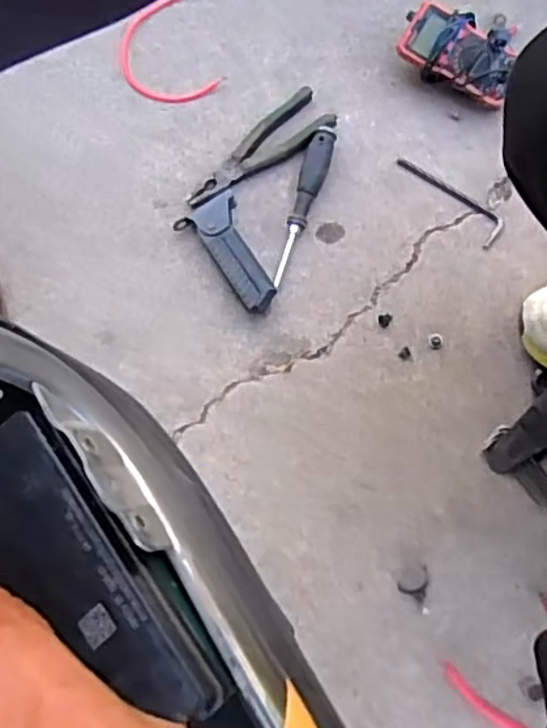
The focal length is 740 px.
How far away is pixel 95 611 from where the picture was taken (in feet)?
1.313

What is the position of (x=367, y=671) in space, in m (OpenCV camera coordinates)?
(0.081, 0.249, 0.693)

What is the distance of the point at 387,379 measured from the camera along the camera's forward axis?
2.461 feet

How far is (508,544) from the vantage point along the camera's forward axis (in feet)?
2.312

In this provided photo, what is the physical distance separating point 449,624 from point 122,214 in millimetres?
517

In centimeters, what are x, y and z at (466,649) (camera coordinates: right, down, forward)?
(16.5, 23.1, 68.9)

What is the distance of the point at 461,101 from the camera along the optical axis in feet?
2.646

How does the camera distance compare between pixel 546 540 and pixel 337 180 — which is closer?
pixel 546 540

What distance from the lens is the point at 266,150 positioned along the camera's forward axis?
2.600 feet

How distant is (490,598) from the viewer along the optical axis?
0.696m

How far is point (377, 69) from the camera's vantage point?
0.836m

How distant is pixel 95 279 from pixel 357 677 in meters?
0.450

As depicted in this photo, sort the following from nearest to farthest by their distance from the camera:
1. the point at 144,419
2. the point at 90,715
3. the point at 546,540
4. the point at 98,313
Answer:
the point at 90,715, the point at 144,419, the point at 546,540, the point at 98,313

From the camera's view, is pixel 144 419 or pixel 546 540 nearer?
pixel 144 419

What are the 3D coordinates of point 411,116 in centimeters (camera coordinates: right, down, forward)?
(16.0, -28.6, 80.7)

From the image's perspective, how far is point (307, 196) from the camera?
2.537ft

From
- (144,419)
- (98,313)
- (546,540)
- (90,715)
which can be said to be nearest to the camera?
(90,715)

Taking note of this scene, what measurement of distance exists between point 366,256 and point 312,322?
0.092m

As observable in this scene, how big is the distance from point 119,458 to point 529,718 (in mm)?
440

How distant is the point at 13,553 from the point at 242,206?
48.2 cm

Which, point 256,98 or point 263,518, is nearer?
point 263,518

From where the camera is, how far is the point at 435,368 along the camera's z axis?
0.745 m

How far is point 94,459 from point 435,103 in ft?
1.963
